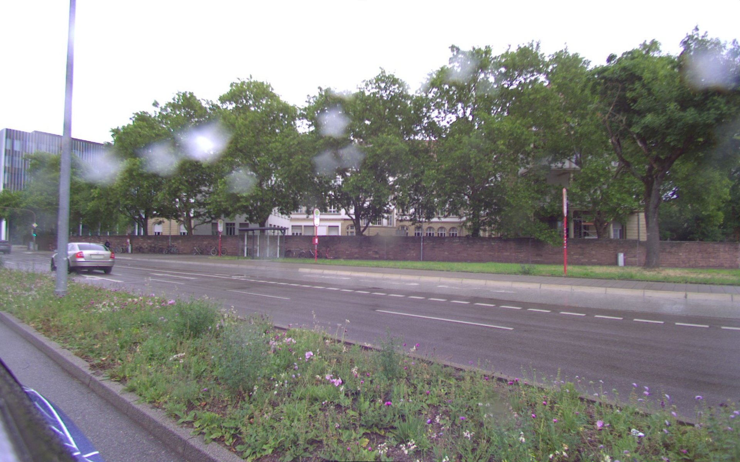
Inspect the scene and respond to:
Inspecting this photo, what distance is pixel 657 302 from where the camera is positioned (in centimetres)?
1148

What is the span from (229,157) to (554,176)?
37.7 m

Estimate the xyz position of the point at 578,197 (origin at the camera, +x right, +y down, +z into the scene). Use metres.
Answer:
(17.06, -2.52, 30.65)

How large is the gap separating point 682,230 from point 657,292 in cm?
6596

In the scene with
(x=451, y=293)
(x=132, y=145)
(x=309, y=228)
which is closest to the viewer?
(x=451, y=293)

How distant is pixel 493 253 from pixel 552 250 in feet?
16.5

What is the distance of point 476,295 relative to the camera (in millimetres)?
12399

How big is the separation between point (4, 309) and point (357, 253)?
30.5m

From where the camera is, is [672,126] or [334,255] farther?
[334,255]

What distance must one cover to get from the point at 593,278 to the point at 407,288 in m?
7.53

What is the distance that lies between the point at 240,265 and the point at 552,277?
64.5ft

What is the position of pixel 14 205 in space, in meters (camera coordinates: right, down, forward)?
(-50.20, -3.37, 55.24)

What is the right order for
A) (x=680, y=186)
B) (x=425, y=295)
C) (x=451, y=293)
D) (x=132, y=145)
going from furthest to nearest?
(x=132, y=145)
(x=680, y=186)
(x=451, y=293)
(x=425, y=295)

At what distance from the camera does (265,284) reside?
49.2 ft

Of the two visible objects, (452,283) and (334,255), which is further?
(334,255)

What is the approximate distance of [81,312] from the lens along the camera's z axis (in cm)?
619

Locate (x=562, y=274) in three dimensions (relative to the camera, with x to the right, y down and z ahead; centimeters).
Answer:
(829, 182, 1608)

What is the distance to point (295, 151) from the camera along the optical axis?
3194 cm

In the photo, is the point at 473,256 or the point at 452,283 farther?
the point at 473,256

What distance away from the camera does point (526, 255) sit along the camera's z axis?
34.6m

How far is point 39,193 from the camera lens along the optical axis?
191 ft

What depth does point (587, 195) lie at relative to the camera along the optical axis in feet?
97.0

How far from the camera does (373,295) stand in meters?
11.8
